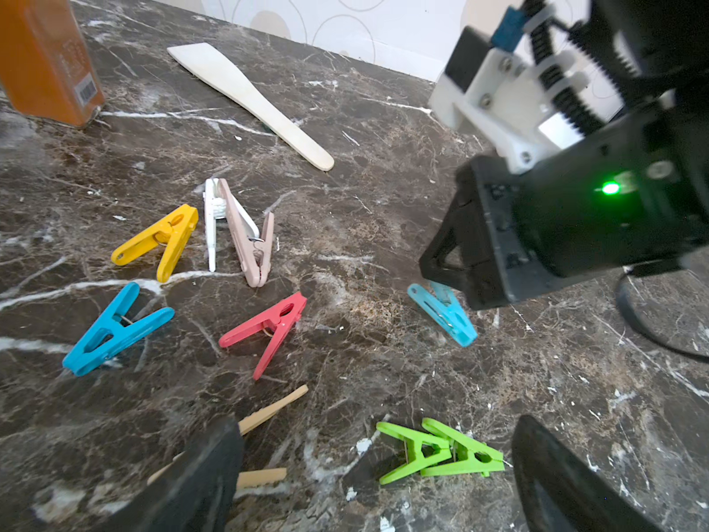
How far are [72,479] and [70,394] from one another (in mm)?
37

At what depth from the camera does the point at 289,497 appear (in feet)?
0.517

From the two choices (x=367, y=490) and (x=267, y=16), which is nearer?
(x=367, y=490)

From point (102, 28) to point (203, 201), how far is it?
0.236m

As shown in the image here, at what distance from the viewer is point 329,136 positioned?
1.085ft

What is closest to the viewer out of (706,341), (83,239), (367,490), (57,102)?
(367,490)

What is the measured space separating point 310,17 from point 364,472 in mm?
533

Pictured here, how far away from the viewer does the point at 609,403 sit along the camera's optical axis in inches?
9.57

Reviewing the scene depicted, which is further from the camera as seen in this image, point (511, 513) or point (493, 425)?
point (493, 425)

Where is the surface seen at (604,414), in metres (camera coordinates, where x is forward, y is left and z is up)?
(0.236, -0.210, -0.116)

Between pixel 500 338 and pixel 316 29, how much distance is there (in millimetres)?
481

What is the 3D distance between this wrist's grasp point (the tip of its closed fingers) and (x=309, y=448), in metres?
0.095

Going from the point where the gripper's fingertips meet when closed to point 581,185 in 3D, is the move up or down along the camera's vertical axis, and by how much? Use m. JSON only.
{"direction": "up", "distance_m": 0.081}

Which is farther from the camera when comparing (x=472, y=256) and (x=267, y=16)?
(x=267, y=16)

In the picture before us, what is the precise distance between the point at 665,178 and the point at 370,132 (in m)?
0.304

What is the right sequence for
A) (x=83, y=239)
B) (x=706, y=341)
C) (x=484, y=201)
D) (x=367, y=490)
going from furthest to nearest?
(x=706, y=341)
(x=83, y=239)
(x=367, y=490)
(x=484, y=201)

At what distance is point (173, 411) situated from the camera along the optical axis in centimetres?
16.5

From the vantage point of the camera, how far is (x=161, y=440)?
0.157m

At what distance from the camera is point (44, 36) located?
0.198 metres

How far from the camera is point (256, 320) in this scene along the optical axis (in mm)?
189

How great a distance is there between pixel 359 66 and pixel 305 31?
3.83 inches

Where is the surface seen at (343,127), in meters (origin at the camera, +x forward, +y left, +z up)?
(0.347, 0.012, 0.150)

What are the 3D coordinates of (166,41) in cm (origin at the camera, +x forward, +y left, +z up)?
(33.6, 20.2, 22.7)

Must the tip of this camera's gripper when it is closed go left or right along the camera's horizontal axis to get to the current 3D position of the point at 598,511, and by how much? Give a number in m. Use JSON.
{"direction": "right", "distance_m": 0.043}

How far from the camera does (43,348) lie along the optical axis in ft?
0.543

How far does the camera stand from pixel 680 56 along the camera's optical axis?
0.077m

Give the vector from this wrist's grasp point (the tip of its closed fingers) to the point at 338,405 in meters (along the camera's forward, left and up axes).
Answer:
(0.092, 0.016, -0.031)
